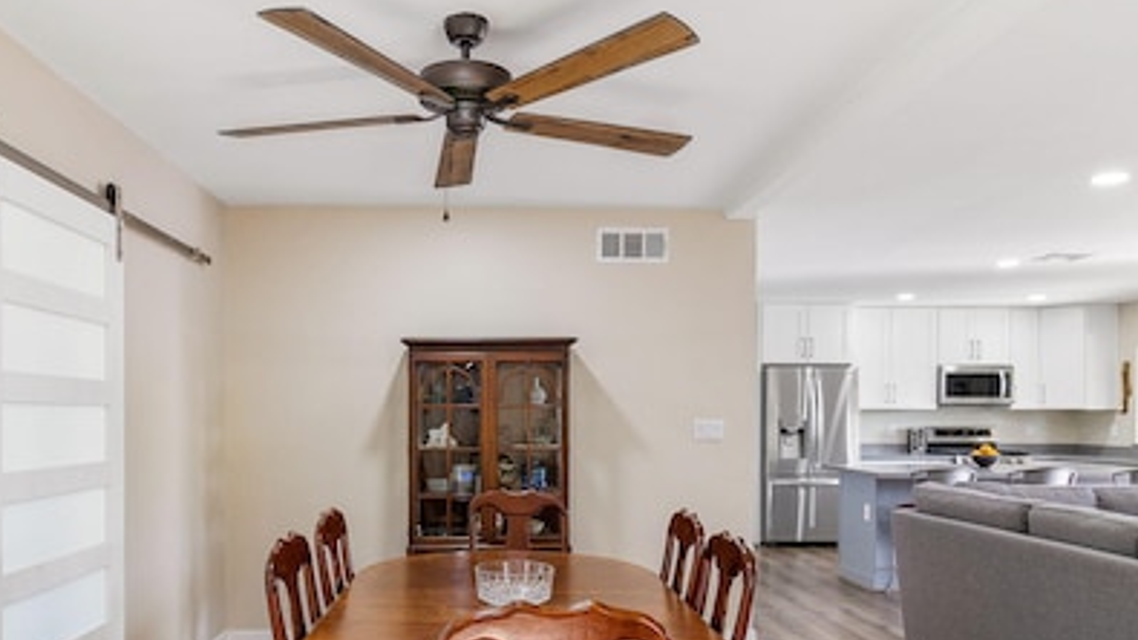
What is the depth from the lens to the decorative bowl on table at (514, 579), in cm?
249.0
